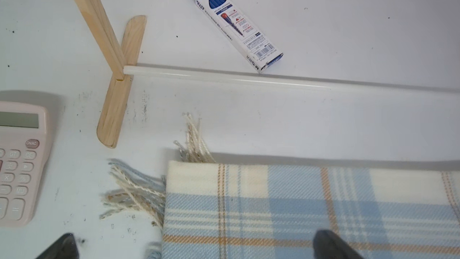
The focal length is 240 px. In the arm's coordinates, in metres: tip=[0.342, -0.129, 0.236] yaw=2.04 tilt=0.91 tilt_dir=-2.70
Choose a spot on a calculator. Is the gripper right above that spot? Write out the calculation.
Calculator: at (4, 146)
Going straight down, the gripper lands at: (191, 232)
Error right in the image ~ -0.252 m
Error up in the image ~ 0.098 m
Image right, in the arm's axes = (cos(yaw), sin(yaw)) = (cos(2.04), sin(2.04)) = (-0.452, 0.892)
Image up, in the arm's axes = (-sin(yaw), cos(yaw)) = (-0.892, -0.452)
Move = error right * image right + error up * image up = -0.252 * (-0.452, 0.892) + 0.098 * (-0.892, -0.452) = (0.026, -0.269) m
Goal = tip + move = (0.342, -0.129) + (0.026, -0.269) = (0.368, -0.398) m
Distance to move = sqrt(0.026**2 + (-0.269)**2) = 0.270 m
Lined up (within 0.02 m)? 0.270 >= 0.02, so no
